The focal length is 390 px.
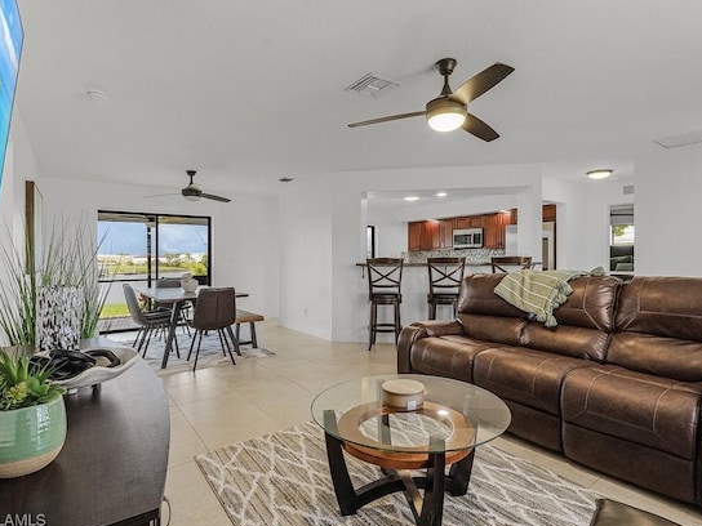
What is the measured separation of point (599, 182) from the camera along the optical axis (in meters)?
6.13

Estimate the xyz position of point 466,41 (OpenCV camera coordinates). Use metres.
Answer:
(0.65, -1.24, 2.14)

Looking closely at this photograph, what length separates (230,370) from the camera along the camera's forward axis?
4181 millimetres

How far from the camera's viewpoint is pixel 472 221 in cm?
797

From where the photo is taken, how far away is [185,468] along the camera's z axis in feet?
7.36

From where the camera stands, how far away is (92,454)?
999mm

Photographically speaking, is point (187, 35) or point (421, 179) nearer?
point (187, 35)

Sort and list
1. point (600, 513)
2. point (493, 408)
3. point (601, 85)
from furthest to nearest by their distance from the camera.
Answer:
point (601, 85)
point (493, 408)
point (600, 513)

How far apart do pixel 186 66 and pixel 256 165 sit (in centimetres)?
269

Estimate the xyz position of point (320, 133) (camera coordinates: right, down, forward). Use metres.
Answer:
(-0.29, -1.27, 3.83)

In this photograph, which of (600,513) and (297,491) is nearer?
(600,513)

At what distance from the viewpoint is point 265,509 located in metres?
1.86

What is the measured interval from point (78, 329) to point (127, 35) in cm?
159

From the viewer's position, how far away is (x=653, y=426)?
5.86 feet

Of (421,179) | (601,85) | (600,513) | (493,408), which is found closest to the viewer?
(600,513)

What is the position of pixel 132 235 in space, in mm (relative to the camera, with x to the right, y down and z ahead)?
(-3642, -467, 6692)

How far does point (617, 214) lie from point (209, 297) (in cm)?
639

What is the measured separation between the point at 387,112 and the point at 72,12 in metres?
2.10

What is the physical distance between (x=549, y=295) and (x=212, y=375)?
10.6 ft

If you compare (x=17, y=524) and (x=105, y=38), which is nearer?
(x=17, y=524)

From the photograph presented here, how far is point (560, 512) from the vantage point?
1.76m

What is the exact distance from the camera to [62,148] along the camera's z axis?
14.6 ft

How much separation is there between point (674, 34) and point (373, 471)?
292 centimetres
